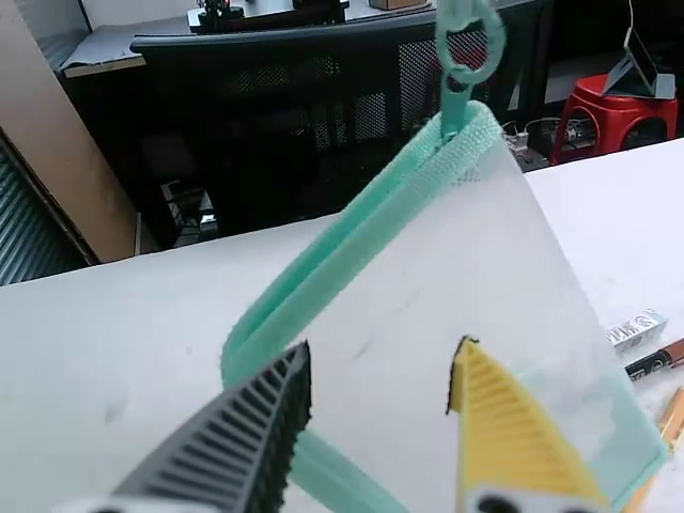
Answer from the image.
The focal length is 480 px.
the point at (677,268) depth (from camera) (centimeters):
41.6
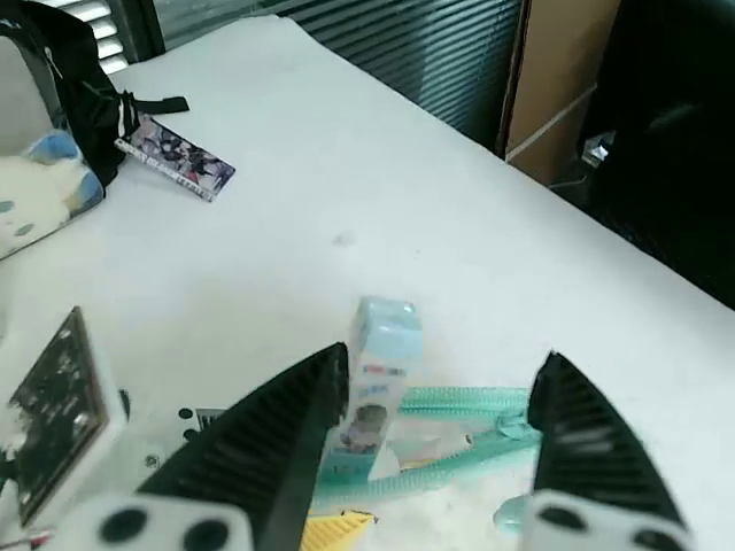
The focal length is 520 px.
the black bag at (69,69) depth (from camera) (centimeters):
40.2
